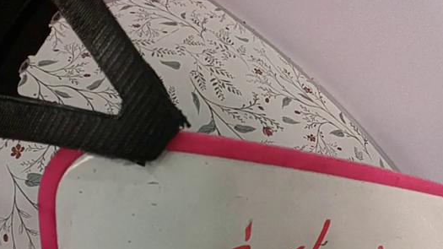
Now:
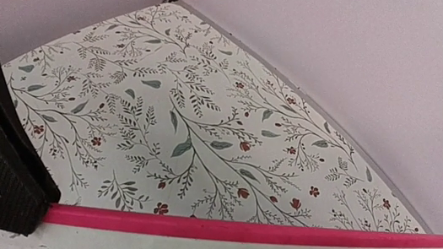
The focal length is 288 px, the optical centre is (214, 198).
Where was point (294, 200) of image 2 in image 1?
hidden
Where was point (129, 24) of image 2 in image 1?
[143, 6]
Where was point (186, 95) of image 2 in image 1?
[206, 78]
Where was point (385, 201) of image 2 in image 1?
hidden
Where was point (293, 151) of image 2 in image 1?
[313, 138]
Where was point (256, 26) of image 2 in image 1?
[271, 15]
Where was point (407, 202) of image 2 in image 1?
hidden
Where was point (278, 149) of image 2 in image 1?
[298, 136]
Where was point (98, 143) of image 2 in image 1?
hidden
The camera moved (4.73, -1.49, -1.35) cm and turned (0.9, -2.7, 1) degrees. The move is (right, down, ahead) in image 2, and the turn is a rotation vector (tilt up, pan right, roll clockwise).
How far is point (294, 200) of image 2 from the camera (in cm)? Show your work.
Match in image 1: hidden, so can't triangulate
Estimated depth ≈ 37.5 cm
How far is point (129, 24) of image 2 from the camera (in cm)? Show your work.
Match in image 1: (143, 6)
Lens distortion: too large to triangulate
Estimated depth ≈ 47.3 cm
